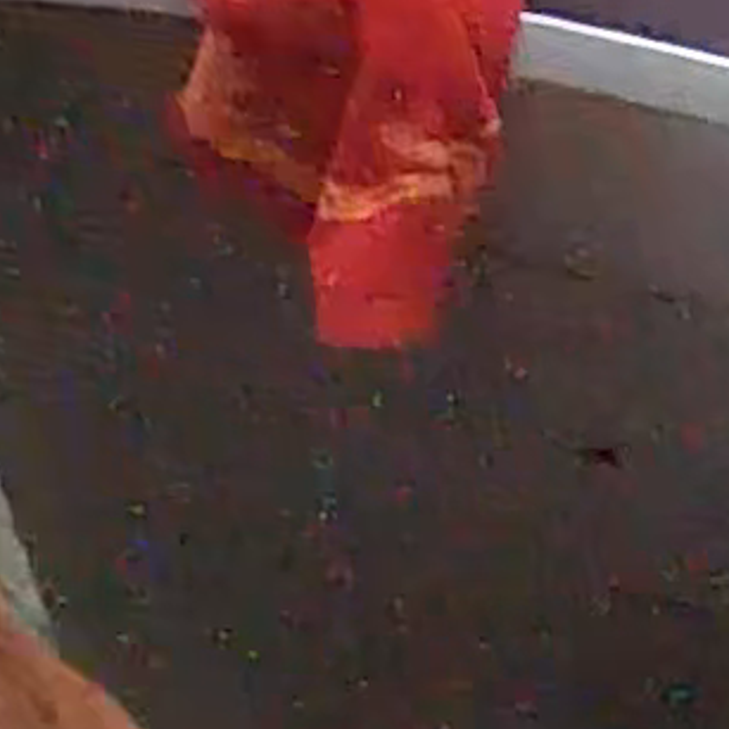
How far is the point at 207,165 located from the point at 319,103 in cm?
6.1

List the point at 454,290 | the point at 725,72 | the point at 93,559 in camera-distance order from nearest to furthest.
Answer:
1. the point at 725,72
2. the point at 454,290
3. the point at 93,559

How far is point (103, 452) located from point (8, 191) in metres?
0.14

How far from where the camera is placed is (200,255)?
2.417ft

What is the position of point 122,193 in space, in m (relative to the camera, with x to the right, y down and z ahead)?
(-0.108, -0.077, 0.728)

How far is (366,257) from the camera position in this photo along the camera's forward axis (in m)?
0.71

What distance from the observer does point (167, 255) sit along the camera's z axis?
0.74m

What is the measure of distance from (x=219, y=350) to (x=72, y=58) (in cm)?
15.0

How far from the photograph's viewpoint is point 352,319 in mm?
739

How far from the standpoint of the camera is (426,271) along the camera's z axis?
71.1 centimetres

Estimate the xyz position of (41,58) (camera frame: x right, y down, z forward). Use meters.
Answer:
(-0.141, -0.136, 0.716)

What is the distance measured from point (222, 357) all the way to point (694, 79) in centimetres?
26.5

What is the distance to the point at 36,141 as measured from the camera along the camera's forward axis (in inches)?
28.70

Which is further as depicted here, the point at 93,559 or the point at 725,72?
the point at 93,559

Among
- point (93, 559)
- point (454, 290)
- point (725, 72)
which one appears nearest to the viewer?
point (725, 72)

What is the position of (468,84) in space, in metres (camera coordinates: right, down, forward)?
(0.044, -0.118, 0.660)

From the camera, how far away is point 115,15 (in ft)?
2.34

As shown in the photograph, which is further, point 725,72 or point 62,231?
point 62,231

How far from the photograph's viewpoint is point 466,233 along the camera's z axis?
68.7cm

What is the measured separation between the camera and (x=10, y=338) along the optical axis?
2.553 feet

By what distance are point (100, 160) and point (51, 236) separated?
4.7 cm

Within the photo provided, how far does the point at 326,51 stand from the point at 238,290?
121mm
